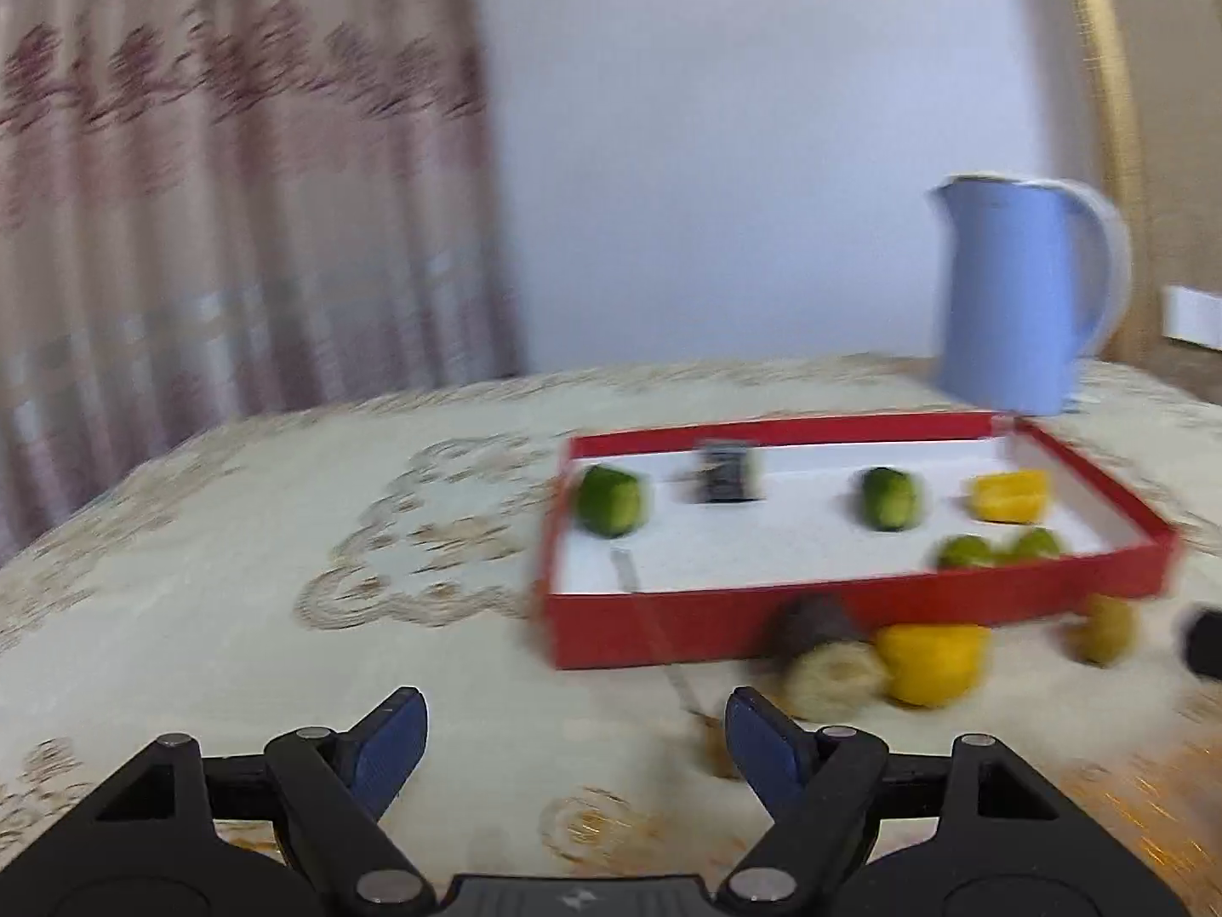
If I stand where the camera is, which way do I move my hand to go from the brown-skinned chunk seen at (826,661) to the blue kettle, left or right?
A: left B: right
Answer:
B
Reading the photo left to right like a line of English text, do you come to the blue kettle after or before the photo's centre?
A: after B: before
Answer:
A
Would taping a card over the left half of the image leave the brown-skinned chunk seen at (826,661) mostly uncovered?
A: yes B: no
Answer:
A
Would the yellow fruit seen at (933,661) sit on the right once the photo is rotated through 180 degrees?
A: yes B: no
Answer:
B
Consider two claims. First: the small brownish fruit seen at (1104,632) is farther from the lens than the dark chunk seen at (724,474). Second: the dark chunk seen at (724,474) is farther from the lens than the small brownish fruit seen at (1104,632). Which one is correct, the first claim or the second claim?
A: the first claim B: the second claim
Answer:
B
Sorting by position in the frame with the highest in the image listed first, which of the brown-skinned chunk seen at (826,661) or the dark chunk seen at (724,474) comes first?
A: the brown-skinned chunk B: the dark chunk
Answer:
B
